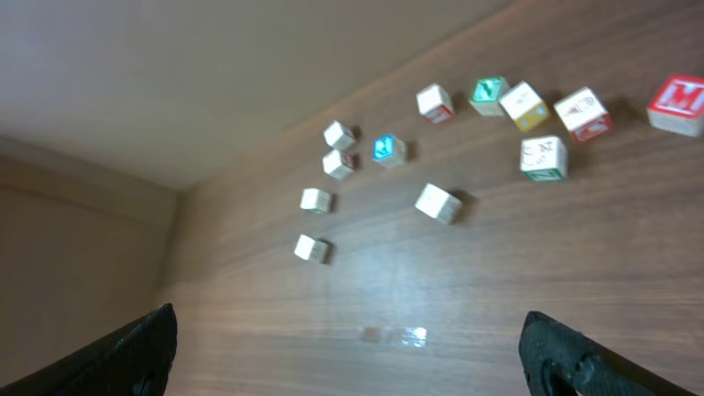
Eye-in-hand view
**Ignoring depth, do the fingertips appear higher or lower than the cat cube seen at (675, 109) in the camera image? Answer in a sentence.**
In the camera image, the fingertips appear lower than the cat cube seen at (675, 109).

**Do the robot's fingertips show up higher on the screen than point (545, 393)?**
Yes.

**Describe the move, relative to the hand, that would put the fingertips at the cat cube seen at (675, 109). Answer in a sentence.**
My fingers reach the cat cube seen at (675, 109) once I move 241 millimetres to the right, 22 millimetres up and 194 millimetres forward.

